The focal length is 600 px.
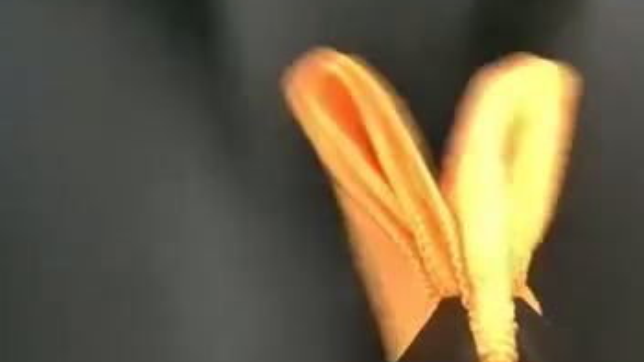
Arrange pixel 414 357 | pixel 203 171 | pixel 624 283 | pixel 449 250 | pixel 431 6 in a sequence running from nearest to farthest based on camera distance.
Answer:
pixel 414 357 → pixel 449 250 → pixel 624 283 → pixel 203 171 → pixel 431 6

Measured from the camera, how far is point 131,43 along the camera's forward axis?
1.107 ft

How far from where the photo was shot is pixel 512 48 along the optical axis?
1.072 ft

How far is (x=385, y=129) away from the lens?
142 mm

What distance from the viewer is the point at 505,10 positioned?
13.72 inches

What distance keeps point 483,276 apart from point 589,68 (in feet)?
0.850

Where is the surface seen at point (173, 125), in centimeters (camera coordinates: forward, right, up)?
(30.0, -6.8, 2.5)

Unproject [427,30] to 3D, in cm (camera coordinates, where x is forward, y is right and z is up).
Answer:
(33.8, 6.1, 8.5)

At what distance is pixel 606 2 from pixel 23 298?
1.126 feet

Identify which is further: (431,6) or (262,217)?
(431,6)

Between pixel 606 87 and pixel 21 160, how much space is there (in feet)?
0.945

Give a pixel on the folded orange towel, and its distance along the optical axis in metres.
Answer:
(486, 322), 0.090 metres

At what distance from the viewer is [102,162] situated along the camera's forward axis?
0.288 meters

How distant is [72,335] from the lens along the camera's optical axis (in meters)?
0.238

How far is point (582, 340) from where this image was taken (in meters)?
0.222

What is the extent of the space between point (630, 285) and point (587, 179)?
5.8 cm

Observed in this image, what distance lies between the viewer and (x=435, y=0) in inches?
13.95

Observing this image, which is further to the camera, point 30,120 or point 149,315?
point 30,120
